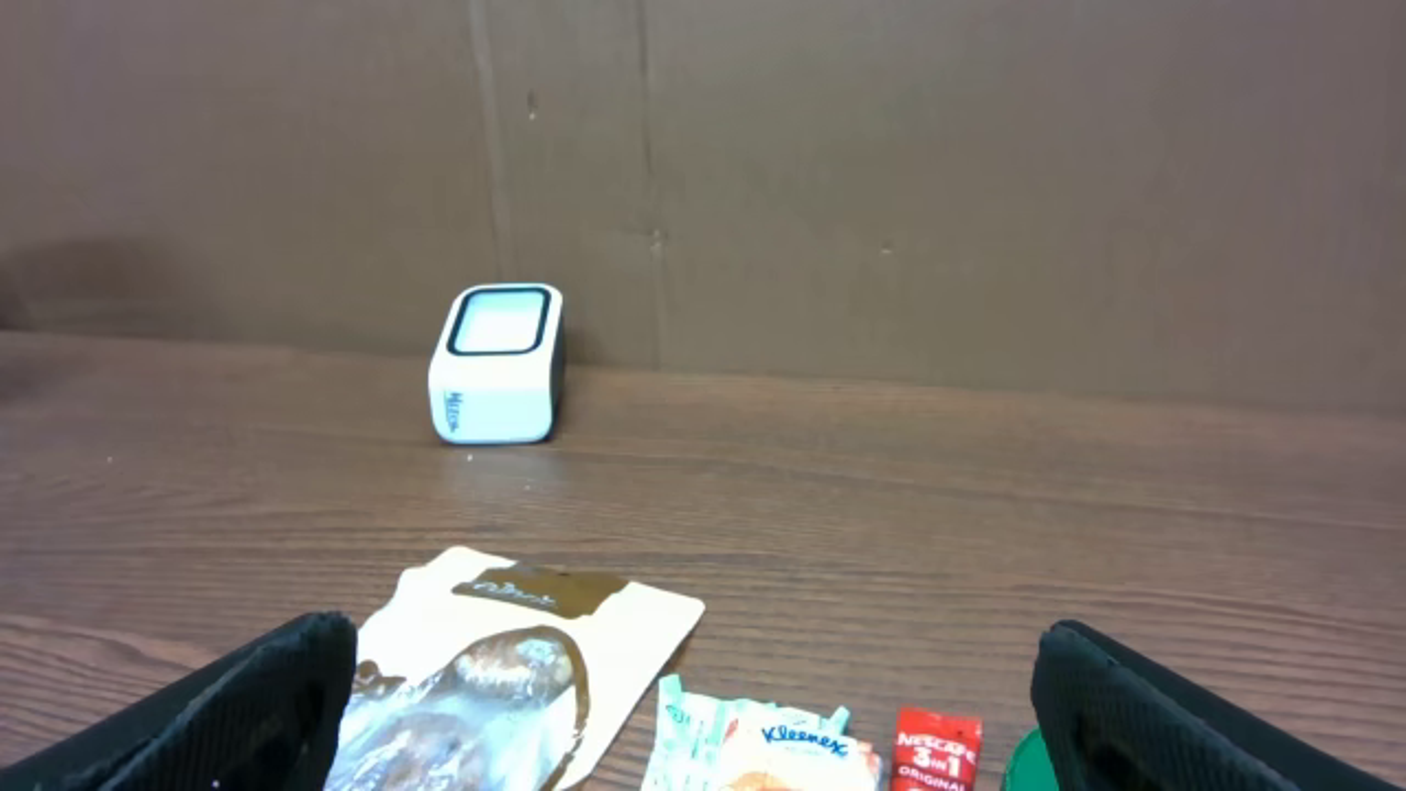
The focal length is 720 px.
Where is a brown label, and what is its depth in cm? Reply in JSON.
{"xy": [563, 594], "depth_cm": 37.4}
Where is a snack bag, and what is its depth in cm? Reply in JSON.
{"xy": [515, 651], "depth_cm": 34.2}
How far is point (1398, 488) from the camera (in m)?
0.446
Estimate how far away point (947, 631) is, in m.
0.345
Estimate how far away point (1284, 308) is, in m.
0.520
